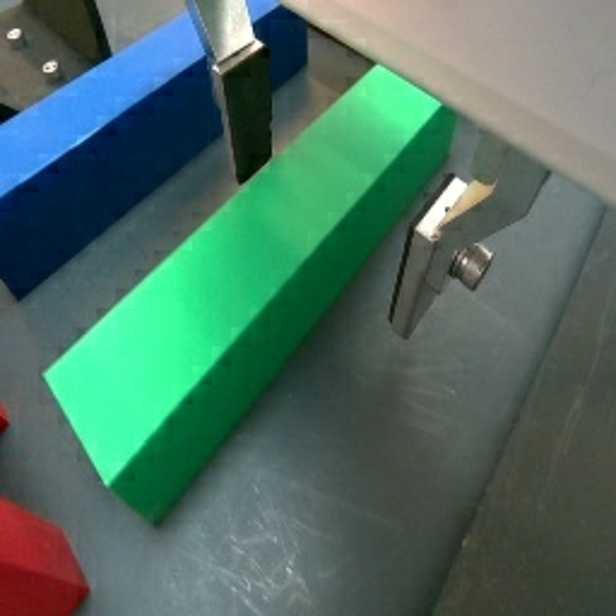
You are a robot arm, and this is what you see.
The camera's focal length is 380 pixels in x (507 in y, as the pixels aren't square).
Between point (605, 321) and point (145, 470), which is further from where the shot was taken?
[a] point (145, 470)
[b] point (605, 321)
[b] point (605, 321)
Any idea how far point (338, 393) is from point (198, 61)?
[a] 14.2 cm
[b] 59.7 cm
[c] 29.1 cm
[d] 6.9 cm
[a] 14.2 cm
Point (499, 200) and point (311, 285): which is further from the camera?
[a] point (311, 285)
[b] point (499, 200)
[a] point (311, 285)
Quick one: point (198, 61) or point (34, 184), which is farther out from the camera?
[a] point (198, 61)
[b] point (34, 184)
[a] point (198, 61)
